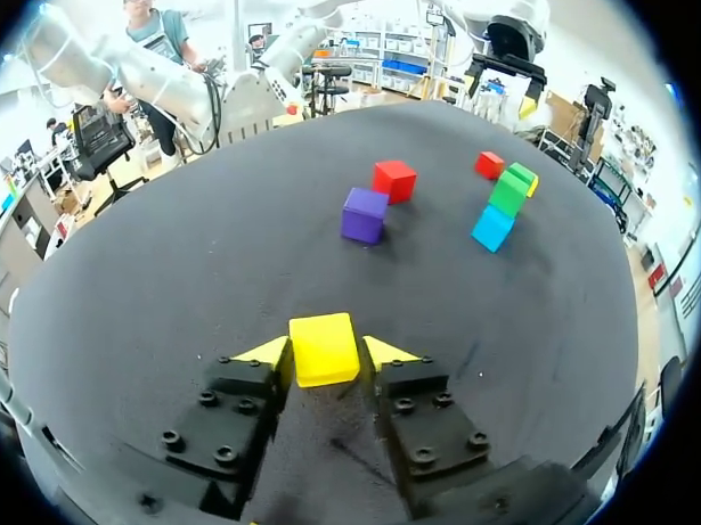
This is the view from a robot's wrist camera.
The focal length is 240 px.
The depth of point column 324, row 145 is 29.9 cm.
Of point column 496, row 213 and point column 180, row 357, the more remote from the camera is point column 496, row 213.
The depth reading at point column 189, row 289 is 14.6 cm.
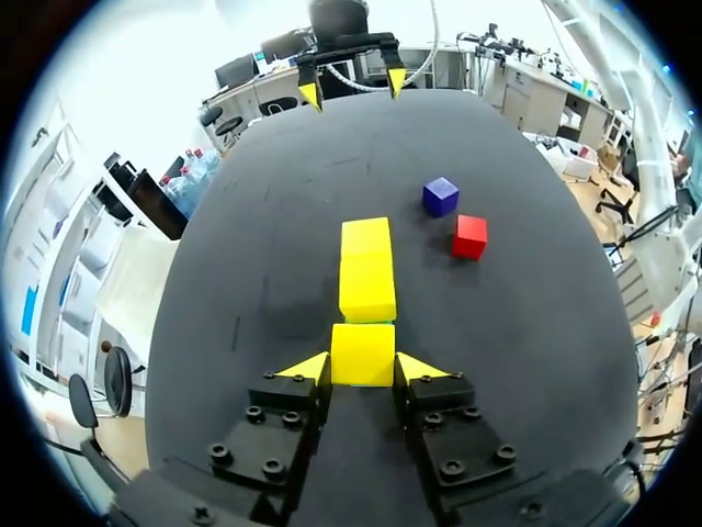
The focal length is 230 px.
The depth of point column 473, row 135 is 34.6 cm.
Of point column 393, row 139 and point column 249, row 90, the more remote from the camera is point column 249, row 90.
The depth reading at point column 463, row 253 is 22.2 cm.
